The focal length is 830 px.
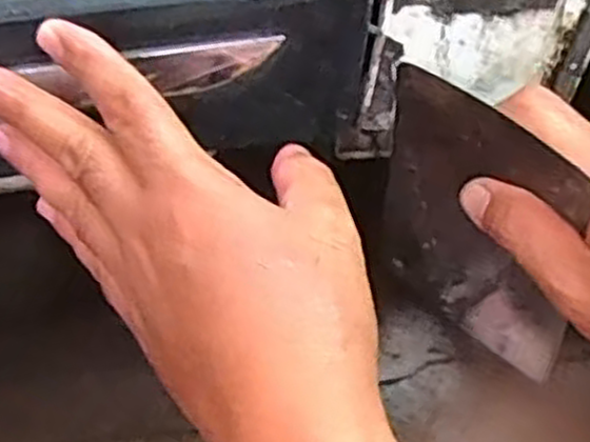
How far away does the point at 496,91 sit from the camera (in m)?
0.350

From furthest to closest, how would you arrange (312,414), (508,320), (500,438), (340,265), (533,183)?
(500,438) > (508,320) > (533,183) > (340,265) > (312,414)

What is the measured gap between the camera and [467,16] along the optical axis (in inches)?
12.62

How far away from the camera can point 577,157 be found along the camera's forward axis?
29.2 cm

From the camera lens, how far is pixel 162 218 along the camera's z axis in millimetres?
267

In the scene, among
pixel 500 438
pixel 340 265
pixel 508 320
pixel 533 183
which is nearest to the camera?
pixel 340 265

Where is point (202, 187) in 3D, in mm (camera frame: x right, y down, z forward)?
(-30, -11, 266)

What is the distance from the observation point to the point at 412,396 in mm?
756

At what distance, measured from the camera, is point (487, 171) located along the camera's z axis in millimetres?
331

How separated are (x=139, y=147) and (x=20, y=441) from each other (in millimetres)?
538

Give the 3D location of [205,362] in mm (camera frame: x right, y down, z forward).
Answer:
(-28, 44, 256)

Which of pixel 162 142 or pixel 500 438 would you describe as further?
pixel 500 438

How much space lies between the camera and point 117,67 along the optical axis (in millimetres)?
281

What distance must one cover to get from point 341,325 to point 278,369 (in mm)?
24

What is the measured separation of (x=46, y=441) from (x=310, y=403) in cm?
54.9

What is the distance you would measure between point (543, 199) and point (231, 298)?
0.131 meters

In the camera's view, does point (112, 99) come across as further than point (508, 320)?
No

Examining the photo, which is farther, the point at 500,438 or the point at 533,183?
the point at 500,438

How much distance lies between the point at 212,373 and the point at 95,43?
0.121 metres

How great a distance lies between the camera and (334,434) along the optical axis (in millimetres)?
235

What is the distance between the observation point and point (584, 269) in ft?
0.961

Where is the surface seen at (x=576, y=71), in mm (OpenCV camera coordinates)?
(118, -63, 353)

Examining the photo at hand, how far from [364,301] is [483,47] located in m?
0.130
